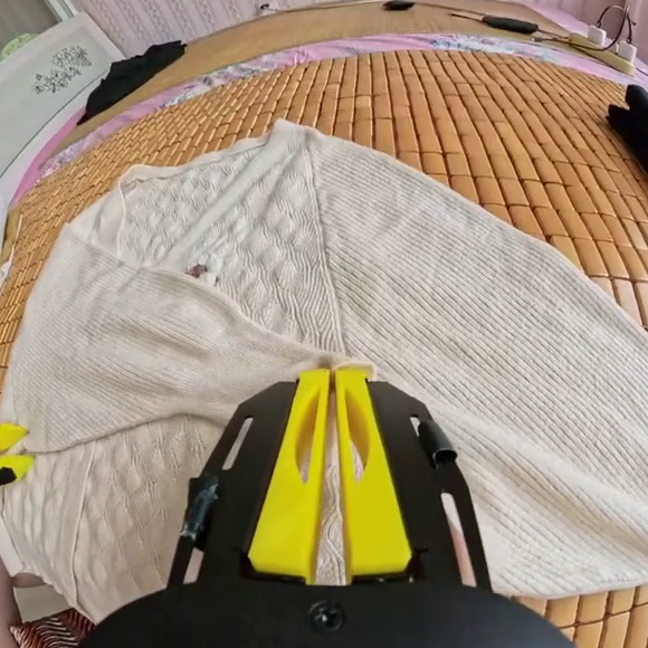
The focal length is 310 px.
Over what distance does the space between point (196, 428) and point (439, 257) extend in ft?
0.77

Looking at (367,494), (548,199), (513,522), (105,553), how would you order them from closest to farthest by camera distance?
(367,494) < (513,522) < (105,553) < (548,199)

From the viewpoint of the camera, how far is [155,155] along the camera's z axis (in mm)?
499

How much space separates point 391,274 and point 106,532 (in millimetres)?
330

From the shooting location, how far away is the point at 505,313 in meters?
0.20

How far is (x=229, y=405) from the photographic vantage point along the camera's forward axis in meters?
0.22

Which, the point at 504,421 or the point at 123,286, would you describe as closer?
the point at 504,421

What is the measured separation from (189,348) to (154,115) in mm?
750

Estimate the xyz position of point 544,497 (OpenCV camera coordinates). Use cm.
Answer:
(13.4, 9.9, 14.1)

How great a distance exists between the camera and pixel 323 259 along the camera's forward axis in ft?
0.85

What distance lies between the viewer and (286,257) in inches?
10.72

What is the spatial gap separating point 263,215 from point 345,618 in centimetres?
32.8

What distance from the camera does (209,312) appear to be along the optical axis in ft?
0.87

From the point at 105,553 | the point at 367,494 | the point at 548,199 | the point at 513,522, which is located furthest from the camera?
the point at 548,199

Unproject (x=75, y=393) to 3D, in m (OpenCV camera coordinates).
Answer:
(-0.267, 0.064, 0.270)

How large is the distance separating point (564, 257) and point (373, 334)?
177 mm

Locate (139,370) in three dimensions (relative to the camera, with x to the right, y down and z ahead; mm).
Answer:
(-174, 39, 264)

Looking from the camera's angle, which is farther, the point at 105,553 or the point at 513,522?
the point at 105,553

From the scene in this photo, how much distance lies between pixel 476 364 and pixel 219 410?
18.6 centimetres

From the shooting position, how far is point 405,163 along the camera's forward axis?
0.32 m

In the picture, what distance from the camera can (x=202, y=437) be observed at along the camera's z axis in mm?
219

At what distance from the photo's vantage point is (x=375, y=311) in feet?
0.72

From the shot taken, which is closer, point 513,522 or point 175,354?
point 513,522
